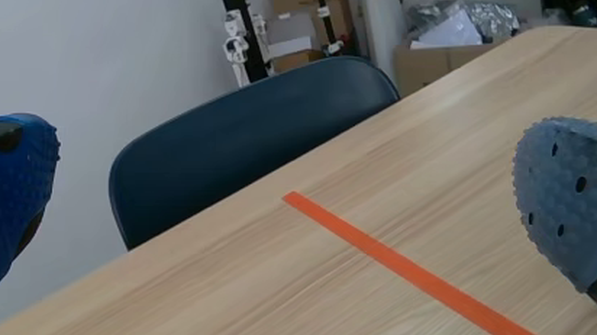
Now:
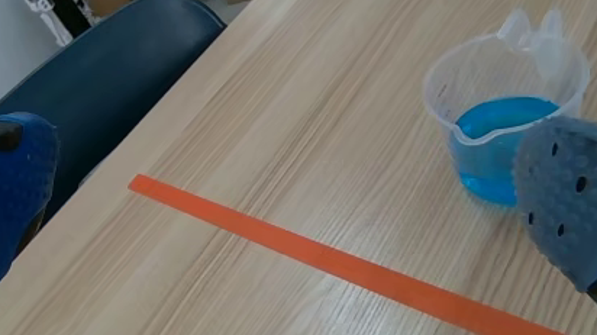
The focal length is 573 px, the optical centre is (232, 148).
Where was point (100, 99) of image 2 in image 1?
[277, 128]
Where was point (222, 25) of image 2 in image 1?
[397, 97]
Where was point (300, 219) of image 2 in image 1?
[424, 255]
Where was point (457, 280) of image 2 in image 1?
[552, 333]
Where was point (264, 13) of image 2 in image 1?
[438, 96]
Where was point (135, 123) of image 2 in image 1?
[298, 158]
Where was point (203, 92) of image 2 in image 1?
[366, 143]
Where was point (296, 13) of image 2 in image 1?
[467, 102]
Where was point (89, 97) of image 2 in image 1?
[268, 124]
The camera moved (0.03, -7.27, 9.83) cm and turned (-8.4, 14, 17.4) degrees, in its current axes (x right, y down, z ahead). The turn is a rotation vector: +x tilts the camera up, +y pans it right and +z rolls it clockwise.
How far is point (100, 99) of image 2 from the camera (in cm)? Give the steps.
Same point in image 1: (277, 128)
Lens distortion: small
Corrected for the turn = (277, 128) rotated by (8.4, -14, -17.4) degrees = (116, 52)
Parallax in y = 52 - 99 = -47 px
Pixels from centre = 52 - 148 = -96 px
Depth = (focal length * move down - pixels from centre * move ahead) / parallax = (573 * (-7.27) - (-96) * 9.83) / (-47) = (-4165.71 - (-943.68)) / (-47) = -3222.03 / (-47) = 68.6 cm
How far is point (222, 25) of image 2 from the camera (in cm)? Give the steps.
Same point in image 1: (397, 97)
Lens distortion: small
Corrected for the turn = (397, 97) rotated by (8.4, -14, -17.4) degrees = (222, -11)
Parallax in y = -11 - 25 = -36 px
Pixels from centre = -11 - 148 = -159 px
Depth = (focal length * move down - pixels from centre * move ahead) / parallax = (573 * (-7.27) - (-159) * 9.83) / (-36) = (-4165.71 - (-1562.97)) / (-36) = -2602.74 / (-36) = 72.3 cm
